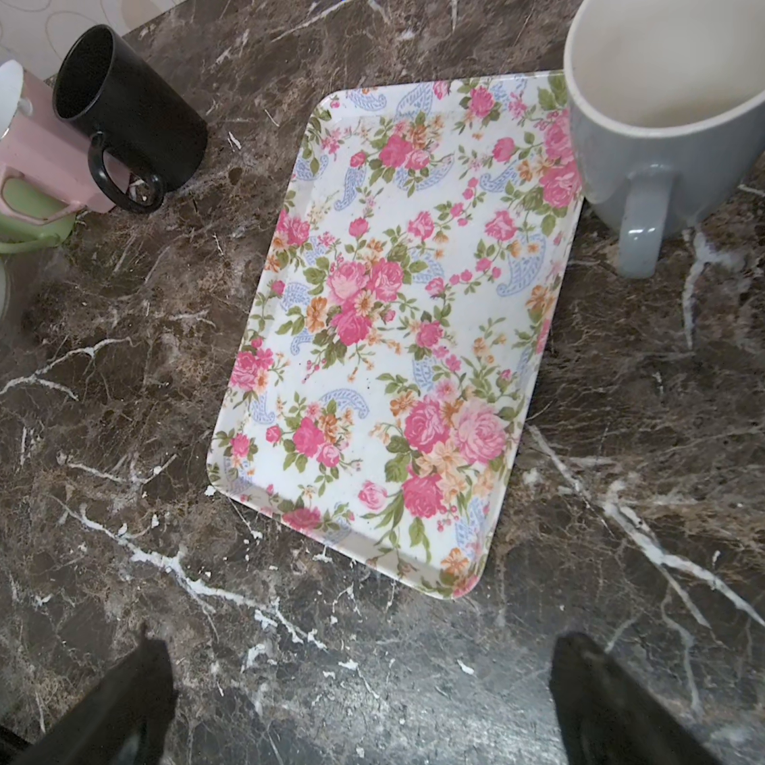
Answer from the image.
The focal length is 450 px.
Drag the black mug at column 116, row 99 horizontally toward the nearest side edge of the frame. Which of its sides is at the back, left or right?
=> Right.
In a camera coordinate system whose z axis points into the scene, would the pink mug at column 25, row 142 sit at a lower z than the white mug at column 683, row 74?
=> No.
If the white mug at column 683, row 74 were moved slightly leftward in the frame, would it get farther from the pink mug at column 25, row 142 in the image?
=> No.
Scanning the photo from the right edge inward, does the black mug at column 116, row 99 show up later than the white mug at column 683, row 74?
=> Yes.
